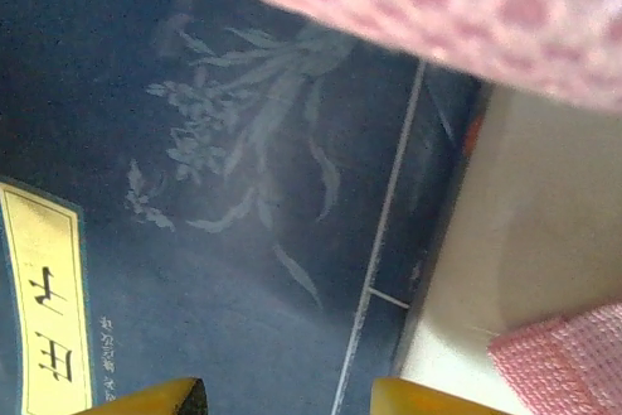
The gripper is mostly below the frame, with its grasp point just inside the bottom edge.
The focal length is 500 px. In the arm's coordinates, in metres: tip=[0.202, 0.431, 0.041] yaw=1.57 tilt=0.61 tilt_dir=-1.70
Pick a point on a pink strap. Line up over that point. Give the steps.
Pink strap: at (599, 376)
Spot straight below the gripper: (332, 355)
Gap right in the image ≈ 0.048 m
Gap up in the image ≈ 0.008 m, after correcting for the viewing angle (in raw pixels, the point is below the landing spot)
Image right, in the arm's axes = (cos(yaw), sin(yaw)) = (cos(1.57), sin(1.57)) = (0.001, 1.000)
Image up, in the arm's axes = (-sin(yaw), cos(yaw)) = (-1.000, 0.001)
Move = gap right · image right + gap up · image up = 0.048 · (0.001, 1.000) + 0.008 · (-1.000, 0.001) = (-0.008, 0.048) m
Target = tip + move = (0.202, 0.431) + (-0.008, 0.048) = (0.194, 0.479) m
Length of the move = √((-0.008)² + 0.048²) = 0.049 m
Lined up already (within 0.02 m)? 0.049 ≥ 0.02, so no
